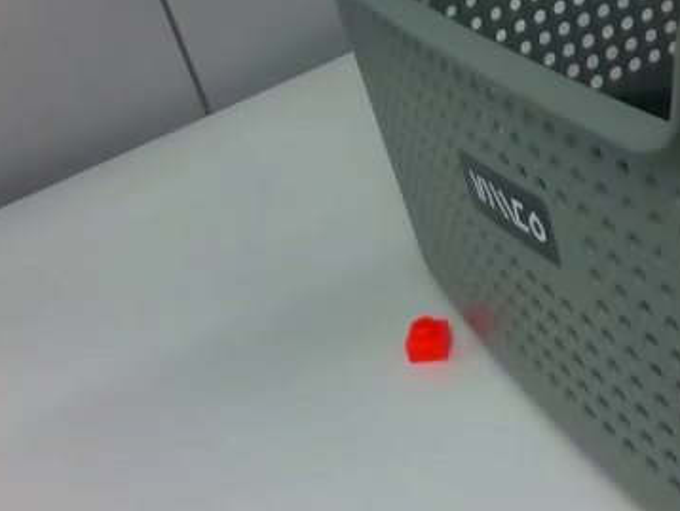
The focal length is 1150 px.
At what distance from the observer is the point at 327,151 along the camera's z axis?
635mm

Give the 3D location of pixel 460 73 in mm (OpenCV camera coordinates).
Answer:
(34, -51, 322)

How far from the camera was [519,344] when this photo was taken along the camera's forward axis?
38.5cm

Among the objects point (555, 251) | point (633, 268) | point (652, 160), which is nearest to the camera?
point (652, 160)

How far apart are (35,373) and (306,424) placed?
6.22 inches

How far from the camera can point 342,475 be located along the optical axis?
415mm

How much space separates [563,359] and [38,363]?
11.20 inches

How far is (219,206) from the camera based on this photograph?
619 millimetres

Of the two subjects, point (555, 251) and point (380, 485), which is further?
point (380, 485)

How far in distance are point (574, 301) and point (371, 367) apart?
0.156 m

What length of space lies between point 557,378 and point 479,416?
2.50 inches

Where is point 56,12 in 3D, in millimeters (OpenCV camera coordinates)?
(-167, -143, 685)

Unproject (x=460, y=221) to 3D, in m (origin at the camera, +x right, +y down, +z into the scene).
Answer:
(0.041, -0.012, 0.387)

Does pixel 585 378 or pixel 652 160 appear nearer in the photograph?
pixel 652 160

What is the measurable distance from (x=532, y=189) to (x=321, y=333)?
19.8cm

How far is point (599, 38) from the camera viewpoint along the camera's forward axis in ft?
1.686

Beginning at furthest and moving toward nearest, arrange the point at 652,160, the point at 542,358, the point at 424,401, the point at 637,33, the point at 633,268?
1. the point at 637,33
2. the point at 424,401
3. the point at 542,358
4. the point at 633,268
5. the point at 652,160

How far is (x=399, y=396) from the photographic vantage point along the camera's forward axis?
442mm

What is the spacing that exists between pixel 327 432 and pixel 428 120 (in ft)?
0.436

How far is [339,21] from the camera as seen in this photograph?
2.465 ft

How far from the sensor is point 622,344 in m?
0.304

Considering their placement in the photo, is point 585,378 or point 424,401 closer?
point 585,378

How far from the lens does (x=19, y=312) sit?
58.9 cm
